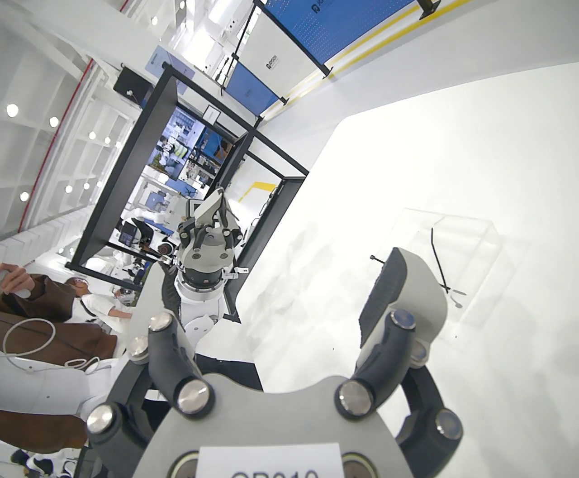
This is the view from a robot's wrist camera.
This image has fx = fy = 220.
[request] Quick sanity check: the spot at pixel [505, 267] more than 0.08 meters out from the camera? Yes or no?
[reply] Yes.
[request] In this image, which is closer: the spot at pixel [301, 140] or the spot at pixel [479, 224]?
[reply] spot at pixel [479, 224]
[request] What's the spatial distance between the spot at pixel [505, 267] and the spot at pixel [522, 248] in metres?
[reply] 0.02
